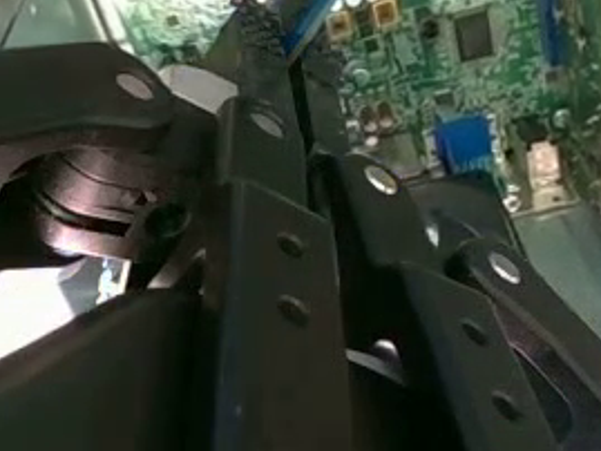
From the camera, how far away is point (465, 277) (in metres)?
0.115

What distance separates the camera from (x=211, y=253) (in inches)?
3.66

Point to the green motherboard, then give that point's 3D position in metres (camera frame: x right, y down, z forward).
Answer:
[477,23], at (0.069, -0.080, 0.352)

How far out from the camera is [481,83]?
37.2 cm

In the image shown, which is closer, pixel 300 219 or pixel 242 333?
pixel 242 333

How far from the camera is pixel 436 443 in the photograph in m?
0.086

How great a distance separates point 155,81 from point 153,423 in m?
0.053

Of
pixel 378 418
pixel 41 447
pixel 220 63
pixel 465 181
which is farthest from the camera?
pixel 465 181

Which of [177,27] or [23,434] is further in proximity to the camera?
[177,27]

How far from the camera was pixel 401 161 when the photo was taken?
1.269ft

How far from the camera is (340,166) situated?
119mm

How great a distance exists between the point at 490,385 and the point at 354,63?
283 mm

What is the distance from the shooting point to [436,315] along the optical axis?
0.317ft

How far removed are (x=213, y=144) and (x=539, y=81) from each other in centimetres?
28.4

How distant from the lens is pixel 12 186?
0.108m

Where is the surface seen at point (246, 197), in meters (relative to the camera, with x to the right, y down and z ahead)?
(-0.006, -0.003, 0.098)

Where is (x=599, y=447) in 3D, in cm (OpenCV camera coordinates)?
(3.2, 2.4, 10.3)
